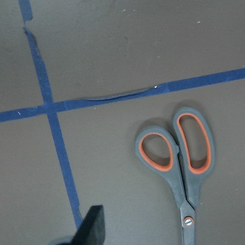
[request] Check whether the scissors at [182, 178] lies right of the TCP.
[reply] Yes.
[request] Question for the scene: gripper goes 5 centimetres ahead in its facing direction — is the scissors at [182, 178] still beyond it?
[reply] Yes.
